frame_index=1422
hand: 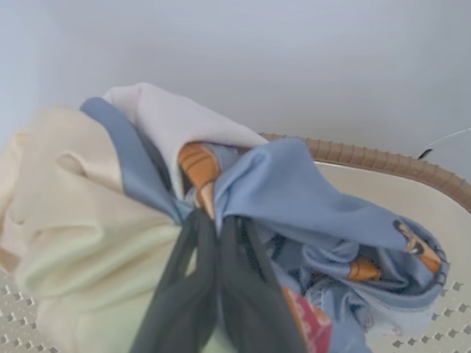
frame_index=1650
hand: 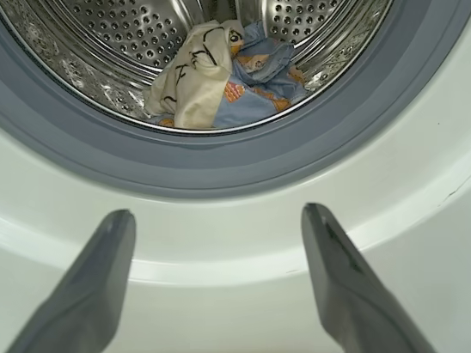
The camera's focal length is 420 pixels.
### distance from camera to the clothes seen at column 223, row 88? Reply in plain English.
The camera is 362 mm from the clothes seen at column 223, row 88.

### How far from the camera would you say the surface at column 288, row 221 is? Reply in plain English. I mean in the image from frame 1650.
Depth: 317 mm.

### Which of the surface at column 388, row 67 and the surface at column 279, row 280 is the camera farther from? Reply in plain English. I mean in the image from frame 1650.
The surface at column 279, row 280 is further away.

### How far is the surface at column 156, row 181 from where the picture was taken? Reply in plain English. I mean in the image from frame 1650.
Somewhere near 291 mm.

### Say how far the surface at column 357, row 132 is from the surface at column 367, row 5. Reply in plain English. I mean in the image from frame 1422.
About 102 mm apart.

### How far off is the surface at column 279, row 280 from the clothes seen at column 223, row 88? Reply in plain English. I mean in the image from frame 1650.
About 167 mm, straight-line.

